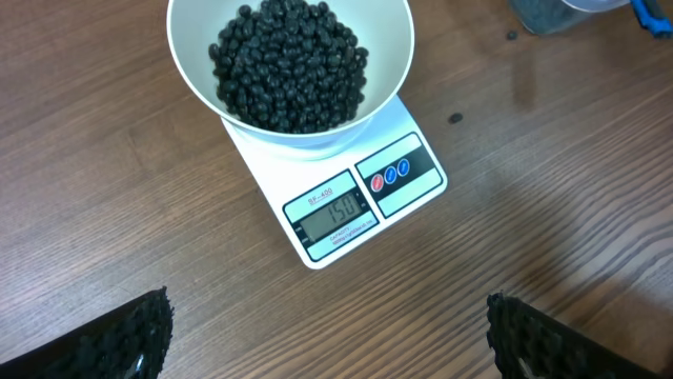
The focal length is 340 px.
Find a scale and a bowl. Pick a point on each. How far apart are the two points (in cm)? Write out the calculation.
Scale: at (342, 195), depth ≈ 29.6 cm
Bowl: at (380, 21), depth ≈ 27.5 cm
Offset in the image plane ≈ 14.4 cm
Depth offset = 29.6 - 27.5 = 2.1 cm
Straight-line distance = √(offset in the image plane² + depth offset²) = √(14.4² + 2.1²) = 14.6 cm
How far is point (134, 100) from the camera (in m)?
0.31
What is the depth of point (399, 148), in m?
0.31
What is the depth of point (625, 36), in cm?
40.2
